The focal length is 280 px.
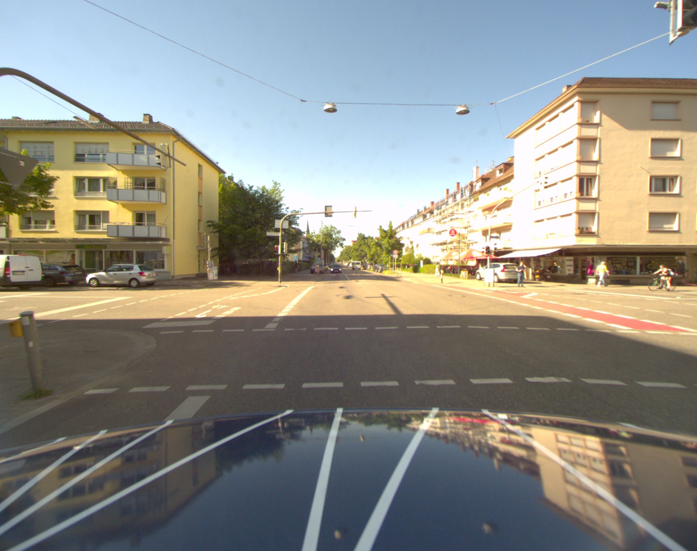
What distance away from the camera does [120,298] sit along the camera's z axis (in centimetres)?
1259

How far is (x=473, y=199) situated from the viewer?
40.8 m

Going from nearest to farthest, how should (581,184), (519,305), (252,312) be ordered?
(252,312), (519,305), (581,184)

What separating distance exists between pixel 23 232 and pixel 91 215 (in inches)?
213

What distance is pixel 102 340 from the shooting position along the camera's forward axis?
6355 mm

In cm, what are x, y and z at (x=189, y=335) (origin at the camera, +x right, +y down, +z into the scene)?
(-373, 140, 655)

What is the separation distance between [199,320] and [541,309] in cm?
1172

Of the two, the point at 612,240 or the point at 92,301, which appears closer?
the point at 92,301

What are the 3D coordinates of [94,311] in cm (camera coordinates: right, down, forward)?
(-891, 124, 967)

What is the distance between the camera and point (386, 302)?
11.6 metres

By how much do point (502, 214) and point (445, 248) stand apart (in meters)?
14.1

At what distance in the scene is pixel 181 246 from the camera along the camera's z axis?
23932 mm

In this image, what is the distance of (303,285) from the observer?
2051cm

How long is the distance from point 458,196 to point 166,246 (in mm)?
38534

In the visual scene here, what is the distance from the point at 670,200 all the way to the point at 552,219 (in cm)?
744

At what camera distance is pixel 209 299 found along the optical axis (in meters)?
12.5

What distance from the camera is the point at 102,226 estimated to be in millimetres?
22259

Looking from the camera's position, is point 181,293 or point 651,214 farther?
point 651,214

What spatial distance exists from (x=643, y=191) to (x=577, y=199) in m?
5.04

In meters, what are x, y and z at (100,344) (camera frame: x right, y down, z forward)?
(-5.43, 1.50, 6.06)

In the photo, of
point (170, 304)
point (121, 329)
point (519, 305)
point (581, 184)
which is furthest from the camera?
point (581, 184)

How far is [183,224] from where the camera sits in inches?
957

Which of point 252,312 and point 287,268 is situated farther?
point 287,268
